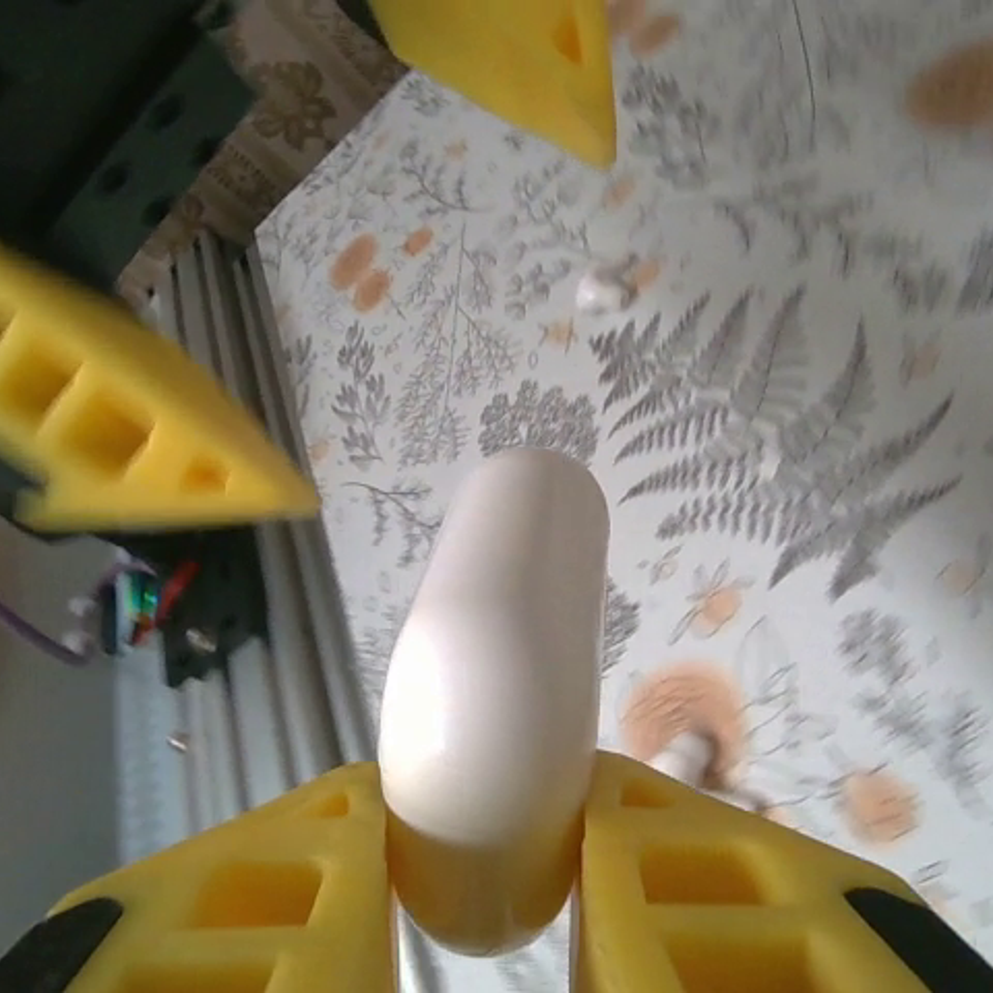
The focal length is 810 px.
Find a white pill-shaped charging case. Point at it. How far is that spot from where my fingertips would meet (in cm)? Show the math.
Where the fingertips would meet: at (479, 803), depth ≈ 9.3 cm
White pill-shaped charging case: at (495, 663), depth ≈ 7.4 cm
Ahead = object depth − fingertip depth = 7.4 − 9.3 = -1.9 cm
Right of the fingertips ≈ 0.1 cm
Down from the fingertips ≈ -2.0 cm
Distance = √(ahead² + right² + down²) = √((-1.9)² + 0.1² + (-2.0)²) = 2.8 cm
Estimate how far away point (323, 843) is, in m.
0.072
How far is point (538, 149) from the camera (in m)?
0.434
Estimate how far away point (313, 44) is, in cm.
61.0
